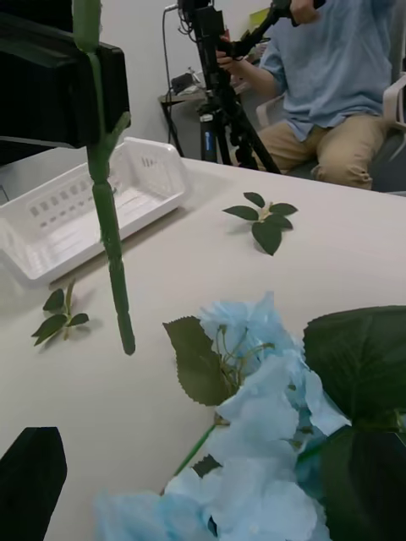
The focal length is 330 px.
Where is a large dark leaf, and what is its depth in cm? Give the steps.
Position in the image: (364, 363)
Edge pixels: (355, 310), (355, 423)
Size in pixels = 423 − 310 = 113 px
Actual size ≈ 8.2 cm
Depth = focal length × actual size ÷ size in pixels = 330 × 8.2 ÷ 113 = 23.9 cm
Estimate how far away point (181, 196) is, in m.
0.65
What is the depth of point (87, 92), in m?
0.08
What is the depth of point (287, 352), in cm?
25.1
